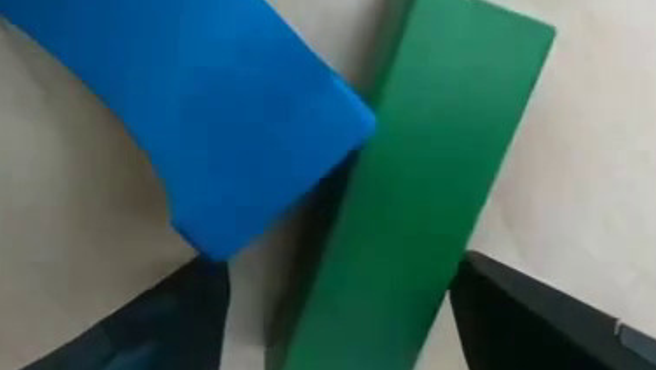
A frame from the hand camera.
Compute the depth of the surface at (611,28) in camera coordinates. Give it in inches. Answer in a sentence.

The distance between the lens and the surface at (611,28) is 3.9 inches.

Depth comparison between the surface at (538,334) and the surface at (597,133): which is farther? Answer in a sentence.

Of the two, the surface at (538,334) and the surface at (597,133), the farther is the surface at (597,133).

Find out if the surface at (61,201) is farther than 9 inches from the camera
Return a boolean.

false

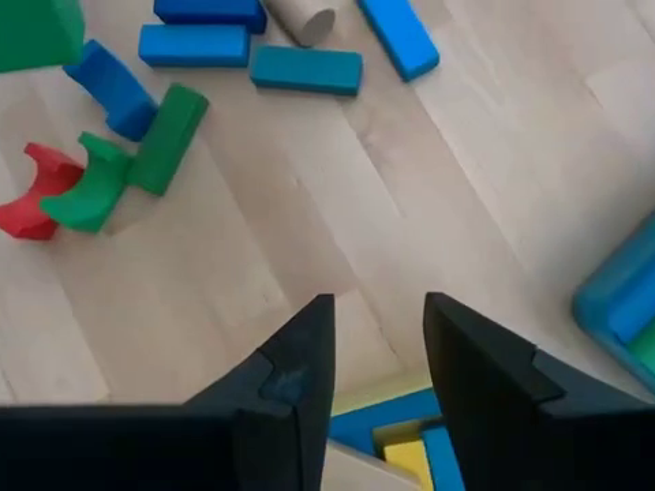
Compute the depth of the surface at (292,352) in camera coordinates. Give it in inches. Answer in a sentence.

The distance between the lens and the surface at (292,352) is 2.9 inches.

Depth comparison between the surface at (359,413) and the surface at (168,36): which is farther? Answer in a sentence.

Of the two, the surface at (359,413) and the surface at (168,36), the farther is the surface at (168,36).

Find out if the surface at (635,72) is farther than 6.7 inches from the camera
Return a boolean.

true

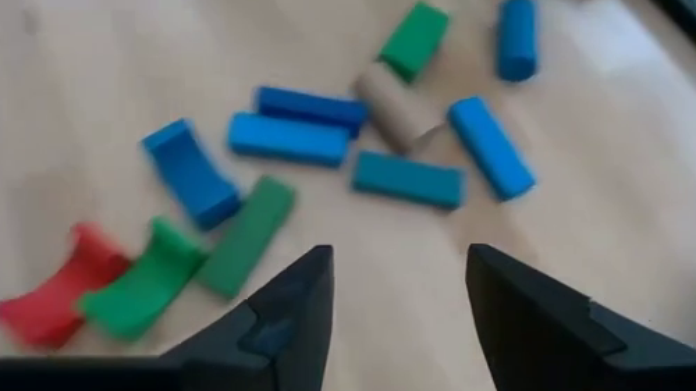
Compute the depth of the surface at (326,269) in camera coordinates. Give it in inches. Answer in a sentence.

The distance between the lens and the surface at (326,269) is 3.6 inches.

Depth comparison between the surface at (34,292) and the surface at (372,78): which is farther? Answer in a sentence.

Of the two, the surface at (34,292) and the surface at (372,78), the farther is the surface at (372,78).

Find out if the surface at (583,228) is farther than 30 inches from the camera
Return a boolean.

false

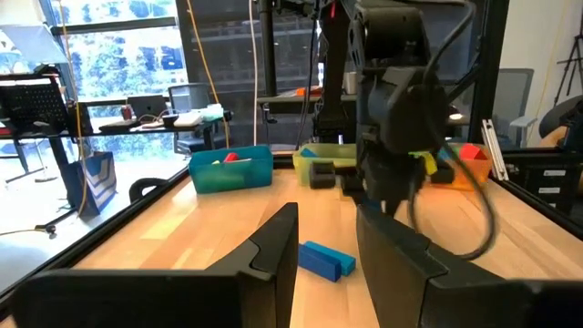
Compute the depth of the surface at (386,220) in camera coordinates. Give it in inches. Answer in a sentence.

The distance between the lens and the surface at (386,220) is 3.5 inches.

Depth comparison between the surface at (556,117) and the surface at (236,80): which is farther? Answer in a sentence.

Of the two, the surface at (556,117) and the surface at (236,80), the farther is the surface at (236,80).

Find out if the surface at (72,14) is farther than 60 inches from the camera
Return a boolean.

true

